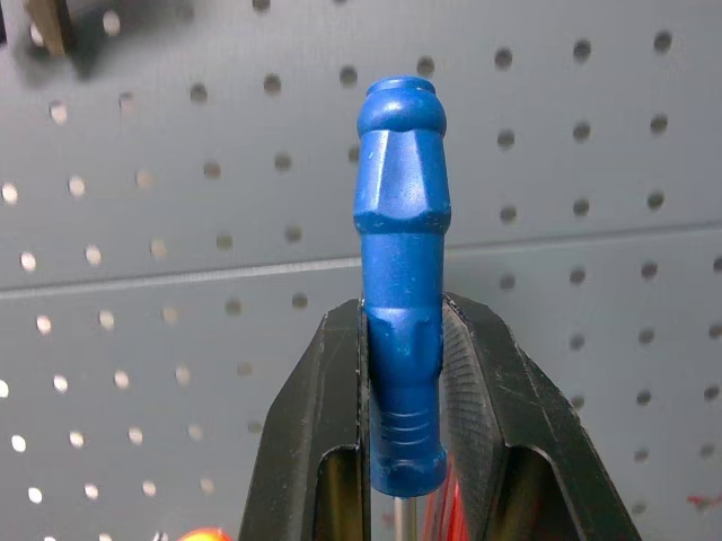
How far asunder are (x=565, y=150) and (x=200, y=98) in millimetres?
140

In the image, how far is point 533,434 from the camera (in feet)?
0.197

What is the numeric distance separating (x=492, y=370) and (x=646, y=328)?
15.1cm

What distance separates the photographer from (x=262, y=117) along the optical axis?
6.57 inches

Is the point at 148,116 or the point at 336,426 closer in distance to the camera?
the point at 336,426

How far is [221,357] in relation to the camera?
185mm

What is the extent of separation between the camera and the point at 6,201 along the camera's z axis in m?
0.176

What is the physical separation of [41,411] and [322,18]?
20.2cm

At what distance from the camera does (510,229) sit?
17.5 cm

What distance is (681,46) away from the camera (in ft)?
0.518

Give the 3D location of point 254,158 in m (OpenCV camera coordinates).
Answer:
(-0.041, -0.044, 0.170)

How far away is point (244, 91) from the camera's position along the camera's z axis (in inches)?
6.49

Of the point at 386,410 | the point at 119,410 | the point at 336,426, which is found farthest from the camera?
the point at 119,410

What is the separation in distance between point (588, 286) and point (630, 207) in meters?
0.035

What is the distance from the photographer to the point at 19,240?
0.587 ft

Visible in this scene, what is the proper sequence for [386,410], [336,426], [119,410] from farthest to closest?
1. [119,410]
2. [386,410]
3. [336,426]

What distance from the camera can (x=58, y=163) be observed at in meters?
0.172

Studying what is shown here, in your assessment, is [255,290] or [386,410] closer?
[386,410]

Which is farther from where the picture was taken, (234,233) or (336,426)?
(234,233)

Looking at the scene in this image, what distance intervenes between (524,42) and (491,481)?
0.507ft

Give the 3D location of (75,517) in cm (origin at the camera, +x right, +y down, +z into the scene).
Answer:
(-13.2, 11.4, 20.1)

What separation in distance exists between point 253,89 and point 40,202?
0.098 metres

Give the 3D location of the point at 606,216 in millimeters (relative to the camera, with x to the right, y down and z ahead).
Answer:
(97, -22, 173)
